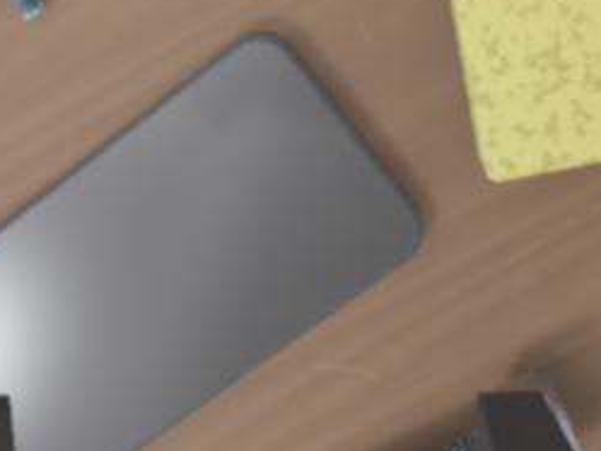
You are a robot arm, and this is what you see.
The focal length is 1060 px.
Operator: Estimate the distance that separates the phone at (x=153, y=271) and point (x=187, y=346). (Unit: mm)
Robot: 22 mm
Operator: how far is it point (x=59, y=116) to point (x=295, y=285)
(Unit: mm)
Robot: 76 mm
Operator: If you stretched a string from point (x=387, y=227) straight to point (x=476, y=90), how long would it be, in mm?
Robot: 46 mm
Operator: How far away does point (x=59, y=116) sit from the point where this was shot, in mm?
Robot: 275 mm
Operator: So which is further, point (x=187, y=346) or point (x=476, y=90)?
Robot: point (x=187, y=346)
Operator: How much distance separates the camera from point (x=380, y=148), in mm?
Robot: 274 mm
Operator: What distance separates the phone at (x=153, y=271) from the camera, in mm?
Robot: 278 mm
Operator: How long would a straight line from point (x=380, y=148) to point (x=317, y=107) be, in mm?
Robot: 22 mm
